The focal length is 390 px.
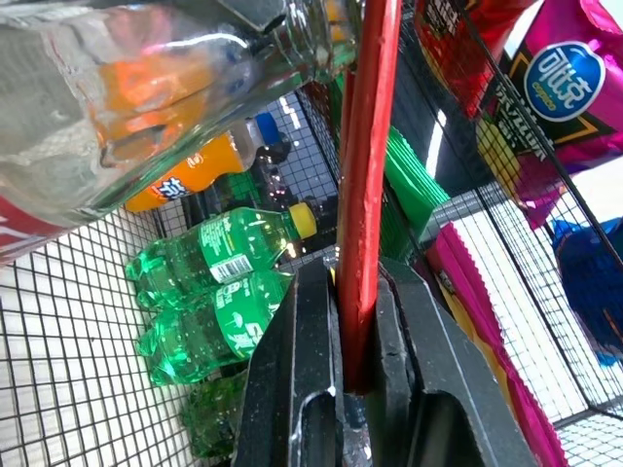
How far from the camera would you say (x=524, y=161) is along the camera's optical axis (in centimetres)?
34.1

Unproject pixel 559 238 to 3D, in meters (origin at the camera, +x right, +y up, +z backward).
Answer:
(0.265, -0.008, -0.399)

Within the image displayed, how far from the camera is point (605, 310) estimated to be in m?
0.327

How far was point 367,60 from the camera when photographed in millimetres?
65

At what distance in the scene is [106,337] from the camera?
26.6cm

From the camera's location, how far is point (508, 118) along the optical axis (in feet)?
1.090

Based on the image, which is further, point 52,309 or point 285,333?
point 52,309

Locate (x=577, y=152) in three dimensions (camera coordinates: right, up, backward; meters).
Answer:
(0.205, 0.060, -0.287)

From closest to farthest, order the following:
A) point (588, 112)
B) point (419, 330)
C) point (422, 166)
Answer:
point (419, 330) < point (422, 166) < point (588, 112)

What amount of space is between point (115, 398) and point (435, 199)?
0.776 feet

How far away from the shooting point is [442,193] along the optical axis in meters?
0.203

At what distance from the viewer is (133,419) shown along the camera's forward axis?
26.0cm

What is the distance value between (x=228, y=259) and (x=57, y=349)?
0.460 ft

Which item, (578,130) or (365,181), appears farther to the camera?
(578,130)

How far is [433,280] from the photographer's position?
217 mm

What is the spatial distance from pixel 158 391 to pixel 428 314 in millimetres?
305

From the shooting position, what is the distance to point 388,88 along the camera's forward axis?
65mm

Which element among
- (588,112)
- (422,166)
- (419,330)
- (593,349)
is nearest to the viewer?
(419,330)

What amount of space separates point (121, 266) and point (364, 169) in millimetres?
312

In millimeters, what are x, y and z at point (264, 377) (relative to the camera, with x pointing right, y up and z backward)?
(-7, -24, -63)

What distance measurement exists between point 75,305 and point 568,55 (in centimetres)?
38.0

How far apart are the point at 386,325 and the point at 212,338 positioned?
0.844ft

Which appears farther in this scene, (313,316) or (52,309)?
(52,309)
